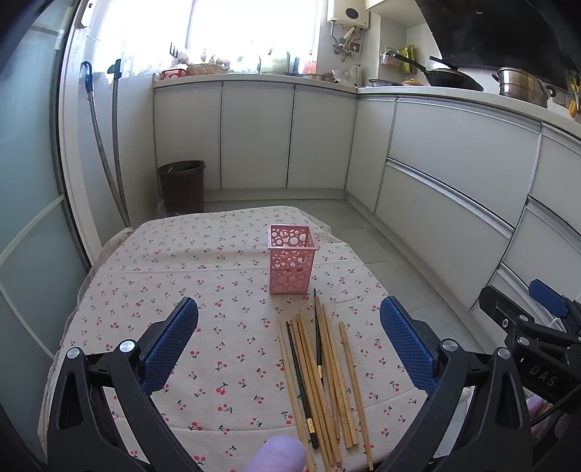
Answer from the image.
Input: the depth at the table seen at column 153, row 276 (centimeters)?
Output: 37.9 cm
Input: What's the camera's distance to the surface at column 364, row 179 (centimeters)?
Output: 121.2 cm
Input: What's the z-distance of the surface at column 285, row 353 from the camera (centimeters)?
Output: 28.1 cm
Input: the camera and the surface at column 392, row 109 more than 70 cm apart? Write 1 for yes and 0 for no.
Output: 1
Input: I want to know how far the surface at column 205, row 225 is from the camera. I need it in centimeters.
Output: 55.1 cm
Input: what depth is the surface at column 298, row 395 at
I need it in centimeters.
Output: 22.8 cm
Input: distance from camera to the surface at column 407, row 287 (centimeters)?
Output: 78.8 cm
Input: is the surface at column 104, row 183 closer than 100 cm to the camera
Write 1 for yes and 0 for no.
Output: 1
